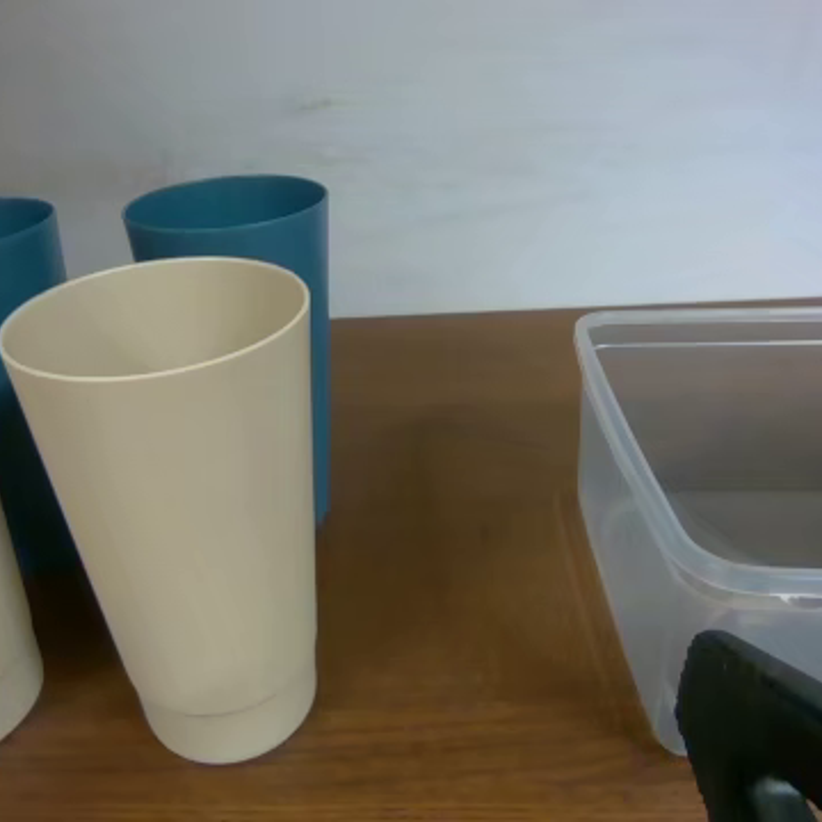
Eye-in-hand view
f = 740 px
<question>Relative to my fingertips, how far to the side is the container at (734, 396)?</question>
<answer>right: 197 mm</answer>
<question>What is the projected distance from the fingertips to the container at (734, 396) along the approach direction?</question>
<answer>260 mm</answer>
